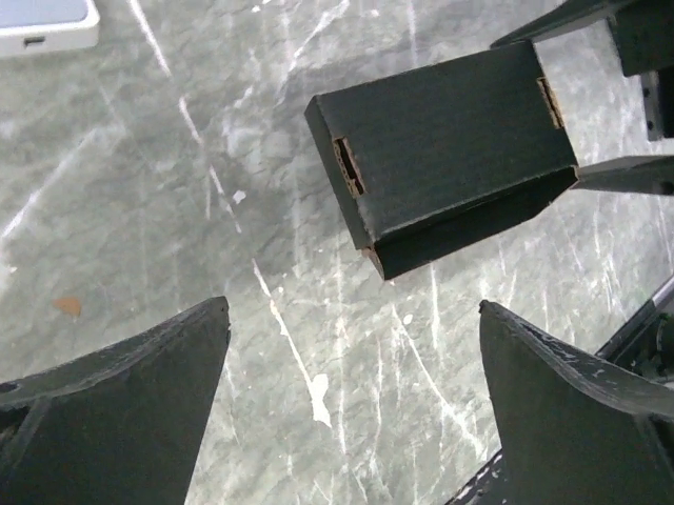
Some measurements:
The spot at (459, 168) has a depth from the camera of 23.1 centimetres.
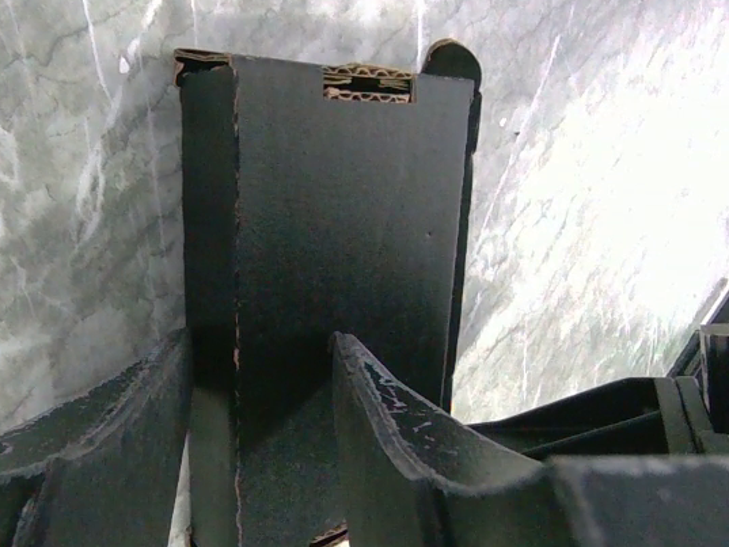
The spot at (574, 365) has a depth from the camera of 32.1 centimetres.
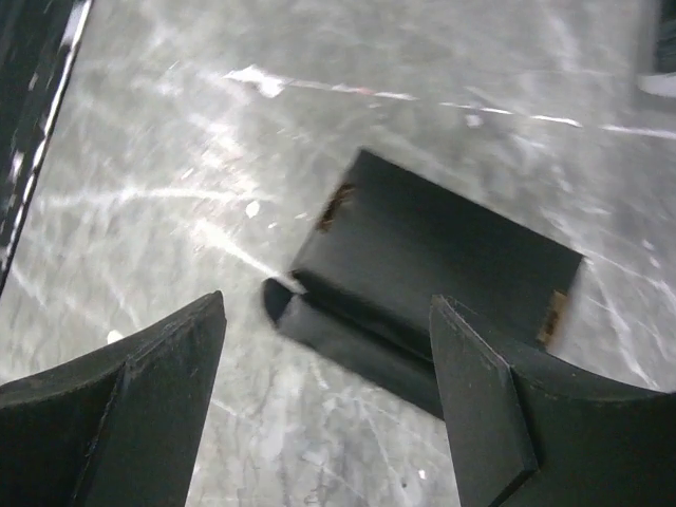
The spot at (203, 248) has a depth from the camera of 26.6 centimetres.
